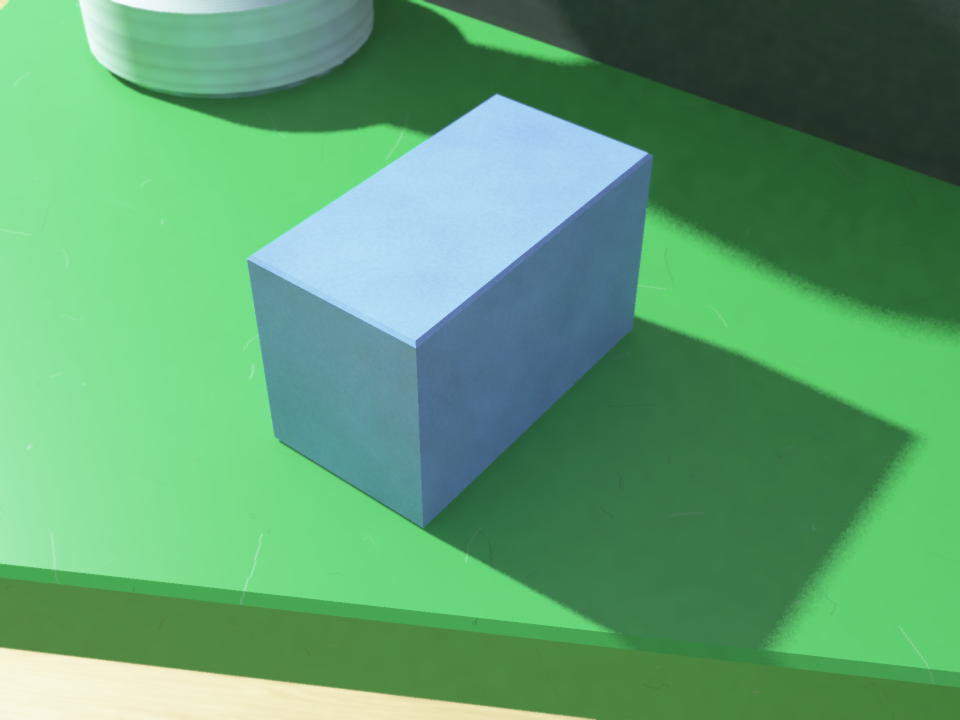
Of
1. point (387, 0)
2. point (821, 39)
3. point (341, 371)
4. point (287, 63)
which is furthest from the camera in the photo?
point (387, 0)

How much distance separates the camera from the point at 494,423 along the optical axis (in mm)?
259

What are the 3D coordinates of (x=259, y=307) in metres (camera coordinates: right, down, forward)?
(-0.045, -0.011, 0.245)

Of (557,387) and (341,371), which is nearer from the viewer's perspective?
(341,371)

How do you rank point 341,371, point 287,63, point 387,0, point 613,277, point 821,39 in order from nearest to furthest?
point 341,371 < point 613,277 < point 821,39 < point 287,63 < point 387,0

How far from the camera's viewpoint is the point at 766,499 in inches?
10.23

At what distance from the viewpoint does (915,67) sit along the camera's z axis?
1.112ft

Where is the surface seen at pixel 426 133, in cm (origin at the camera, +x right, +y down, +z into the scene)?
(-1.6, -7.0, 37.1)

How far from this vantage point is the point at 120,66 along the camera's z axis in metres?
0.385

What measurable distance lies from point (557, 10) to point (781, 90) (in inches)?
3.26

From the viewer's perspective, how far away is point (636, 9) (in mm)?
385

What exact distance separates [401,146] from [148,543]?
0.161m

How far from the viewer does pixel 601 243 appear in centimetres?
26.5

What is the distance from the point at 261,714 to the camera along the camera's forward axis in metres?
0.908

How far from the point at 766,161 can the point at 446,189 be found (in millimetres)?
142

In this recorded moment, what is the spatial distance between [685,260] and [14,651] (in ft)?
2.615

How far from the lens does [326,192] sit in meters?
0.346

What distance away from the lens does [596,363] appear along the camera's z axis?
0.292 meters

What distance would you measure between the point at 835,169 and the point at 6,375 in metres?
0.237

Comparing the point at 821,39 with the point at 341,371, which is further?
the point at 821,39

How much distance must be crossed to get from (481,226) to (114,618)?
0.365 ft

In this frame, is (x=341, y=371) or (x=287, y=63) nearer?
(x=341, y=371)

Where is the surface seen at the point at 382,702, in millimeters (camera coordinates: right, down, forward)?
(-74, 261, 916)
